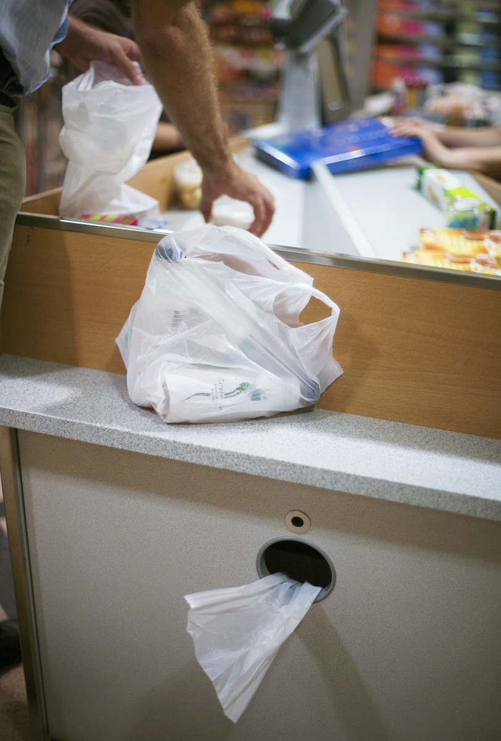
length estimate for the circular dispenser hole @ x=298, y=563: 0.1 metres
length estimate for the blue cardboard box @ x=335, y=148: 0.4 metres
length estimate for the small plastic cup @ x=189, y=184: 0.1 metres
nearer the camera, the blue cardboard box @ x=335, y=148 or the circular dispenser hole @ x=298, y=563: the circular dispenser hole
